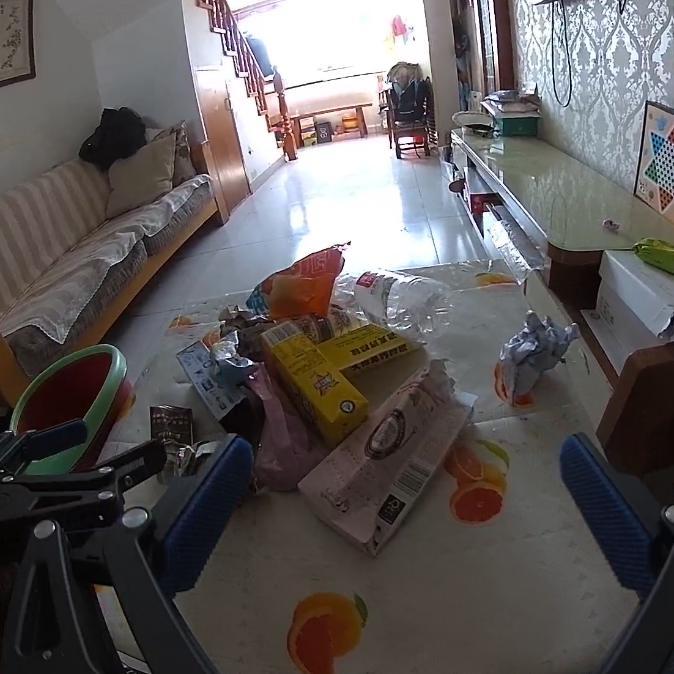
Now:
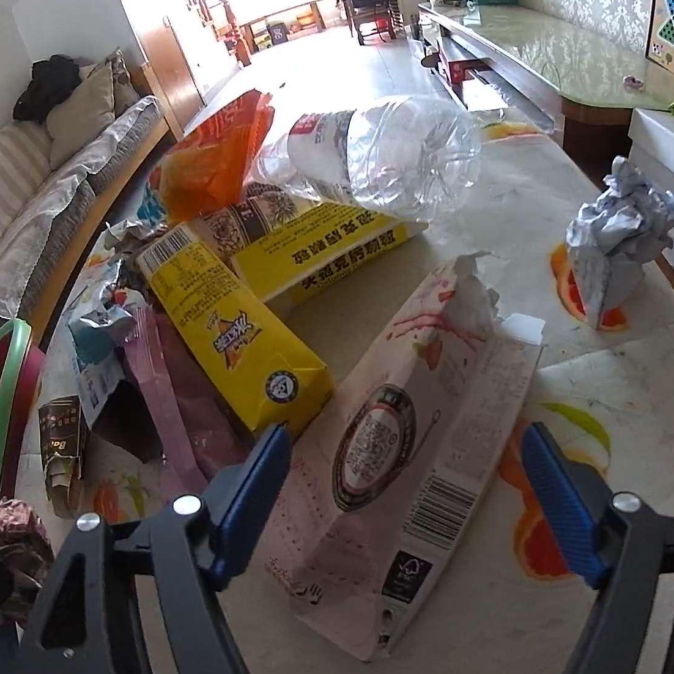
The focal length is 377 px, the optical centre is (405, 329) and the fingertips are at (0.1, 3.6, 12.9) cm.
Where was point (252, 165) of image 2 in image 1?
[331, 294]
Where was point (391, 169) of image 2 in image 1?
[407, 312]
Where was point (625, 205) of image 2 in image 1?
[531, 337]
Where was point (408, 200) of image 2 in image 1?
[414, 329]
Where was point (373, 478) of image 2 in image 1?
[384, 446]
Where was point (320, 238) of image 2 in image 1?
[366, 343]
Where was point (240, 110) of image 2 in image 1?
[328, 261]
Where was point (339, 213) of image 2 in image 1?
[377, 331]
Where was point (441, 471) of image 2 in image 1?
[415, 459]
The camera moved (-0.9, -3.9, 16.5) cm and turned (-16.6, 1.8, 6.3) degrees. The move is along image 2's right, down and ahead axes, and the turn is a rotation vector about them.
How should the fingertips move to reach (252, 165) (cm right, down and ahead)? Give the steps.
Same point in image 1: (331, 294)
Lens distortion: too large to triangulate
Estimated depth ~ 17.6 cm
Right of the camera ~ -8.2 cm
Down from the camera ~ -8.8 cm
From the fingertips = (right, down, depth) - fingertips = (-8.2, -8.8, 17.6) - (0.1, 3.6, 12.9) = (-8.3, -12.4, 4.7) cm
Is that point where the fingertips would close? no
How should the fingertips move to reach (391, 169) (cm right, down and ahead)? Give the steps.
Same point in image 1: (407, 312)
Lens distortion: too large to triangulate
Estimated depth ~ 14.7 cm
Right of the camera ~ -0.6 cm
Down from the camera ~ -6.7 cm
From the fingertips = (right, down, depth) - fingertips = (-0.6, -6.7, 14.7) - (0.1, 3.6, 12.9) = (-0.7, -10.3, 1.8) cm
Is that point where the fingertips would close? no
